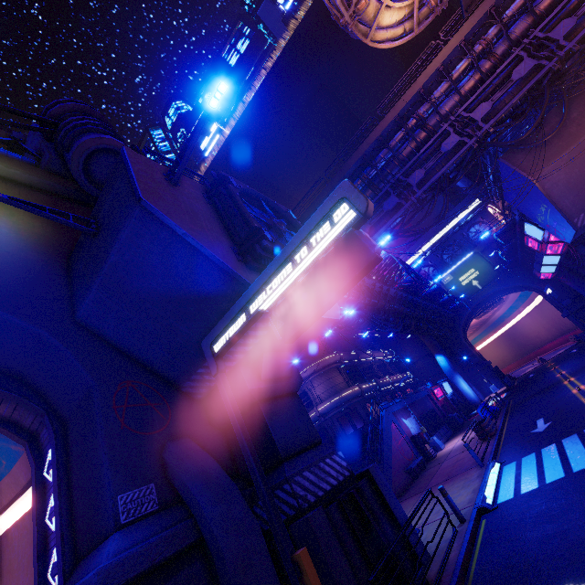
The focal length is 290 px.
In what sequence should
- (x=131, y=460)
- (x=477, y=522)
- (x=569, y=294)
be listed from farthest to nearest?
(x=569, y=294) → (x=477, y=522) → (x=131, y=460)

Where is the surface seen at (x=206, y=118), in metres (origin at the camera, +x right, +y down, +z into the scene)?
(-2.55, -5.15, 8.65)

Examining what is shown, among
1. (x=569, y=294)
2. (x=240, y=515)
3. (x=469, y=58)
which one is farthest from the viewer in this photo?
(x=569, y=294)

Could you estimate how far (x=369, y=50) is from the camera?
6556 cm

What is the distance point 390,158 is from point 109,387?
70.6 ft

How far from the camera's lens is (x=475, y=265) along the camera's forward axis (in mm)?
47469

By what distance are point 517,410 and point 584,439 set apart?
13878 mm

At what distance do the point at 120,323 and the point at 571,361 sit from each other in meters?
39.9

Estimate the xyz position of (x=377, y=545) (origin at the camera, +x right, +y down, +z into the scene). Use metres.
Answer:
(2.19, 6.55, 7.59)

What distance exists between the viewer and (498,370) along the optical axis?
4281 centimetres

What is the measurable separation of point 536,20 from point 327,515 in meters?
27.2

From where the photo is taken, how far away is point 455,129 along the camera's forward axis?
757 inches

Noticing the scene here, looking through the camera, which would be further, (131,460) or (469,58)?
(469,58)

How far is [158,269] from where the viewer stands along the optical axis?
836cm

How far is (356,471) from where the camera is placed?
21.3 metres

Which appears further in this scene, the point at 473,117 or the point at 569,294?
the point at 569,294

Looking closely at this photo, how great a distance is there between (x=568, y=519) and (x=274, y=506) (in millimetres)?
7079

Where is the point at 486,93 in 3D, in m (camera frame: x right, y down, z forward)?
(12.16, -12.45, 18.31)

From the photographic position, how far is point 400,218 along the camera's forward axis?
69.5ft

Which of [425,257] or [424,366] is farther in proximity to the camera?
[425,257]

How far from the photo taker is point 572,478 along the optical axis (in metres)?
8.53

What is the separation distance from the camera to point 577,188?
18.7 m

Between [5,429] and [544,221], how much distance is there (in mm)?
33511
